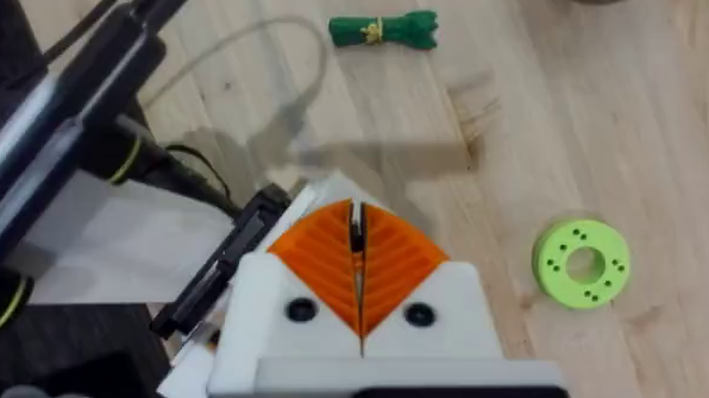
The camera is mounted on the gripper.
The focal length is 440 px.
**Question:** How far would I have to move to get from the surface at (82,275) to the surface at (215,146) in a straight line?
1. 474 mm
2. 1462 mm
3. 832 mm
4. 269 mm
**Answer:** 4

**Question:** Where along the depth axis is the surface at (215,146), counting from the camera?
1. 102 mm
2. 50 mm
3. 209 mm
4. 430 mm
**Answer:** 4

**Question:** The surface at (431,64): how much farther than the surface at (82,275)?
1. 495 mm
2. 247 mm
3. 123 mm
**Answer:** 2

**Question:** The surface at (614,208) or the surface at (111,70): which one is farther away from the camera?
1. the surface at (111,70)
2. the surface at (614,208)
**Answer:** 2

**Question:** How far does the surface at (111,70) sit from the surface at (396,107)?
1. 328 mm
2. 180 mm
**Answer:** 1

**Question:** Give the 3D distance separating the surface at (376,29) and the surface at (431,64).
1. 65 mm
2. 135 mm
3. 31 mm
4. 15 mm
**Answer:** 1

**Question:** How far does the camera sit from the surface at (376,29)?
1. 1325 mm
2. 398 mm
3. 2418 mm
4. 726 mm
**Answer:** 2

